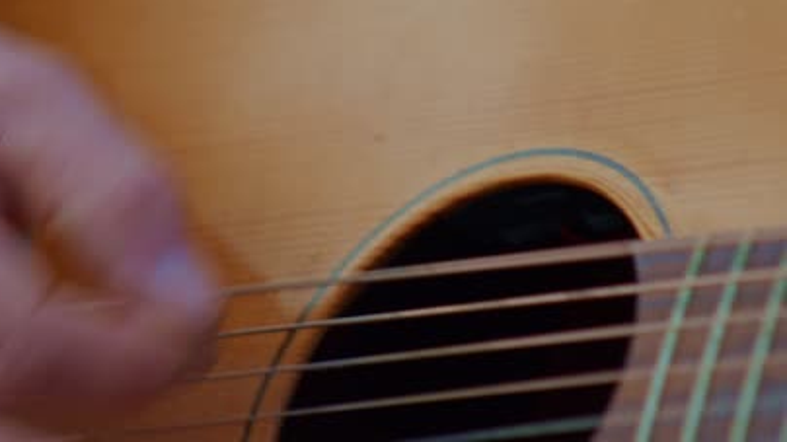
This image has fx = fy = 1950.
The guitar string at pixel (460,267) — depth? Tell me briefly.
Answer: Roughly 51.1 cm.
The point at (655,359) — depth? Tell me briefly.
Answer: Roughly 49.8 cm.
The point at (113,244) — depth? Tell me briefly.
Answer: Roughly 45.3 cm.
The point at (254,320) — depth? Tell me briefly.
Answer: Roughly 56.1 cm.
